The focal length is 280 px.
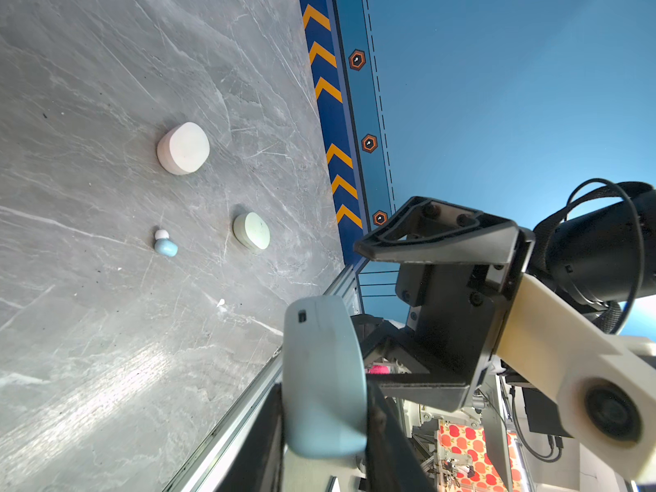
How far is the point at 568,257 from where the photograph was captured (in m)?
0.18

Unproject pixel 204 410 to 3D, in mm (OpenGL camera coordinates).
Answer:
(-141, -175, -315)

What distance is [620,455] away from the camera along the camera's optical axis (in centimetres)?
10.6

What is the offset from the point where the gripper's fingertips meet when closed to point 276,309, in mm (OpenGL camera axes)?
(-85, -50, -366)

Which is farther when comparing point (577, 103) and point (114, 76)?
point (577, 103)

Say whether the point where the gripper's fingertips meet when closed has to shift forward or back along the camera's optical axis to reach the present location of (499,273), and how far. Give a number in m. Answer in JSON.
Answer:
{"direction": "forward", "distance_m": 0.064}

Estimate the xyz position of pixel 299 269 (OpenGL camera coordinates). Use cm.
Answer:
(-5.8, -4.2, -54.6)

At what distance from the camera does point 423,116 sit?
0.69m

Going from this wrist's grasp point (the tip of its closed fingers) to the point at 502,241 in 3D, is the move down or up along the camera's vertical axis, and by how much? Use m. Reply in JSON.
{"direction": "up", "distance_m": 0.051}

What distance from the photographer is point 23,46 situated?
19.4 centimetres

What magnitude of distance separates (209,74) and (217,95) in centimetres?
2.5

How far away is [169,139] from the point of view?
0.27 metres

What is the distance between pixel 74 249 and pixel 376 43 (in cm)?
74.4

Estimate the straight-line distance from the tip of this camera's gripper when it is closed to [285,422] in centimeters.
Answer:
1.8

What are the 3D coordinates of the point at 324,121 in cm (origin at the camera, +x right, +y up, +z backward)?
(-1.1, 32.9, -77.2)

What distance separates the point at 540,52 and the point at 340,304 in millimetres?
790

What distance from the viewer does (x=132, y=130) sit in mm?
262

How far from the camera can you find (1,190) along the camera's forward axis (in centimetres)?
17.9

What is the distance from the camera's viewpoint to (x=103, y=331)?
22.8cm

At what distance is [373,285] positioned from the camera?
0.86m

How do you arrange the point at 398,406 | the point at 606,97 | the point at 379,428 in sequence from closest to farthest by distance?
the point at 379,428, the point at 606,97, the point at 398,406

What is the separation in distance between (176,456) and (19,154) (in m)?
0.28

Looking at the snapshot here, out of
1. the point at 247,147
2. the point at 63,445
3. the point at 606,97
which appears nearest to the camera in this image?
the point at 63,445

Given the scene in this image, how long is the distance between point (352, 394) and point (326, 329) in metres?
0.02

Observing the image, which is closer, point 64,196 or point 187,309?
point 64,196

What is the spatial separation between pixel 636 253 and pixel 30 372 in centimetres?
38.9

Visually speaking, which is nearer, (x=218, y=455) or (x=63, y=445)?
(x=63, y=445)
